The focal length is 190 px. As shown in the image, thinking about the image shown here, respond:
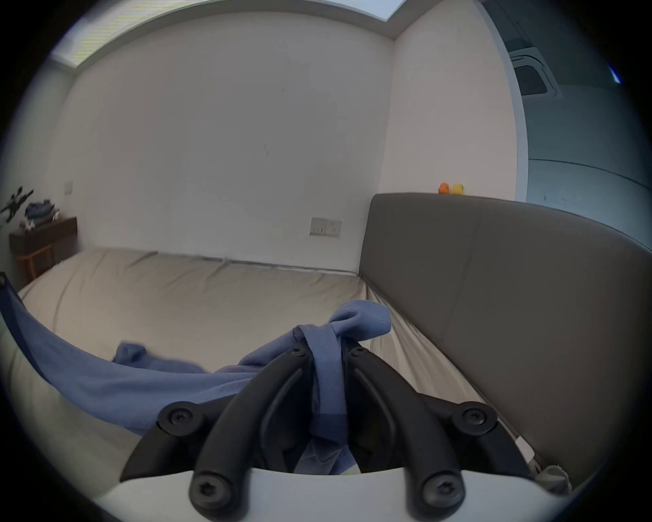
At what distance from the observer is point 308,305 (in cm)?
72.9

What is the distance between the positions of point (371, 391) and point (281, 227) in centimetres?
104.6

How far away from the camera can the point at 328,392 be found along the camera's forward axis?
0.268 ft

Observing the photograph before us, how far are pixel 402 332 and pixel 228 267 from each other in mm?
861

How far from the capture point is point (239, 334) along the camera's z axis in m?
0.487

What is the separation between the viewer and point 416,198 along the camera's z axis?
68.8 cm

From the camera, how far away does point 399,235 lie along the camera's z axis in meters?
0.792

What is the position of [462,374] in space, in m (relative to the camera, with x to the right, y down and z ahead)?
(0.392, 0.324, 0.400)

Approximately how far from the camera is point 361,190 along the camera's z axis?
1.085m

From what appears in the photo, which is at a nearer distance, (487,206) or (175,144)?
(487,206)

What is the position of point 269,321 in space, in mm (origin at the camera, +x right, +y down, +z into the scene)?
(-180, 190, 578)

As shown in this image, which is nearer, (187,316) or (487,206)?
(487,206)

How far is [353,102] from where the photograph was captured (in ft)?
2.945

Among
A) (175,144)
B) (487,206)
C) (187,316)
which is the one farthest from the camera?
(175,144)

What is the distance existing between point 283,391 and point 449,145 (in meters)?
0.856

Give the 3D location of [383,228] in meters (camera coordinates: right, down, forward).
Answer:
(0.289, -0.164, 0.935)

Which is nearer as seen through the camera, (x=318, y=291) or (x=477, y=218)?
(x=477, y=218)

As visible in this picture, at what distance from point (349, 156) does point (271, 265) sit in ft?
2.548

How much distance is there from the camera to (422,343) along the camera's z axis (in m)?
0.558

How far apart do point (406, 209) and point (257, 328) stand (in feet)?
2.372

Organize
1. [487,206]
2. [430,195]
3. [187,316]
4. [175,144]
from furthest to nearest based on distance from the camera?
[175,144] > [430,195] > [187,316] > [487,206]

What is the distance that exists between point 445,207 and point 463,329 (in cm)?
38.6

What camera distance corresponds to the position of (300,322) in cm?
60.7
